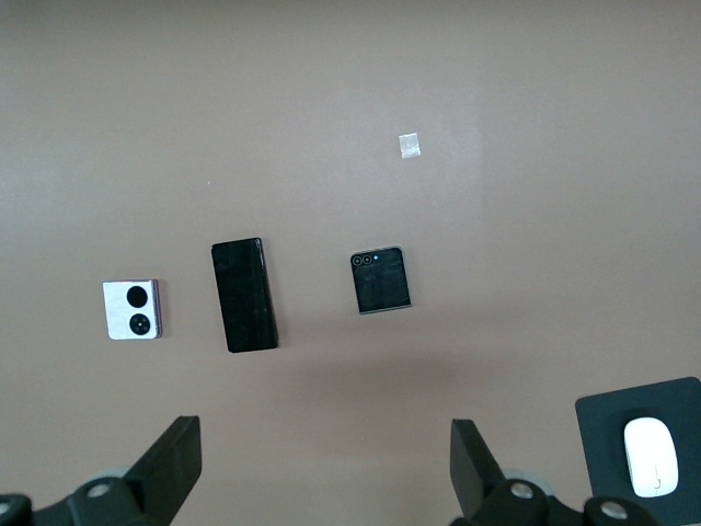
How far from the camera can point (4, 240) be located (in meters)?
0.62

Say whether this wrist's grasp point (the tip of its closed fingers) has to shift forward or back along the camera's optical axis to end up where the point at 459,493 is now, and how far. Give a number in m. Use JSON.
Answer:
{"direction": "back", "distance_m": 0.031}

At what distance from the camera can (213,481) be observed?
0.63m

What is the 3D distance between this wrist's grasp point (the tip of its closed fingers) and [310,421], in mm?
475

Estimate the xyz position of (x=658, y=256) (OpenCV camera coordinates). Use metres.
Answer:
(0.393, -0.014, 0.543)

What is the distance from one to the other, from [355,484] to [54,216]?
586 mm

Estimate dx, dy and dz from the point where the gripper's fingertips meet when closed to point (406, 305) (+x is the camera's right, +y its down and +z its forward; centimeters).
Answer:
(8.2, -1.2, 41.2)

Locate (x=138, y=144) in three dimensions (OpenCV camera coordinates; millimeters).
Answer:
(-301, -173, 588)

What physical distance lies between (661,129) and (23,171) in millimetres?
865

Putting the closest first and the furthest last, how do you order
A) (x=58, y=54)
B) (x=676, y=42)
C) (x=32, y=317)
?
(x=676, y=42), (x=58, y=54), (x=32, y=317)

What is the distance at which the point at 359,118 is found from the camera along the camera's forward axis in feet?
1.83

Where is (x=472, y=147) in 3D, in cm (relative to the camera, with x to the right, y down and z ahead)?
(15.4, -15.6, 54.8)

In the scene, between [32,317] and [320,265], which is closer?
[320,265]

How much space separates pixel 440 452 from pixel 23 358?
63.8 centimetres

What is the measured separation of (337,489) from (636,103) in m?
0.66

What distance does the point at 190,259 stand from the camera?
601 millimetres

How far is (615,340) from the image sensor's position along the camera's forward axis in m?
0.56

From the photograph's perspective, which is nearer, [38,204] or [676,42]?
[676,42]

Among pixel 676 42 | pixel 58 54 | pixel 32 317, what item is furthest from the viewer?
pixel 32 317

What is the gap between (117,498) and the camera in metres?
0.10

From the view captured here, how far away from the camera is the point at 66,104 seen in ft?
1.94

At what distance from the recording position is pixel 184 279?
1.984ft

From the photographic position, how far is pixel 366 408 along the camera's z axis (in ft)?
1.97

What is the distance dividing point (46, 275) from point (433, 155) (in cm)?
58.4

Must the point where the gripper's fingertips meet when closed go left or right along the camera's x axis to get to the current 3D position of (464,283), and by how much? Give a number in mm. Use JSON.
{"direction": "right", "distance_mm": 159}

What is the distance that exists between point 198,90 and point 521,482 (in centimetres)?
60.6

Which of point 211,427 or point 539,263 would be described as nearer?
point 539,263
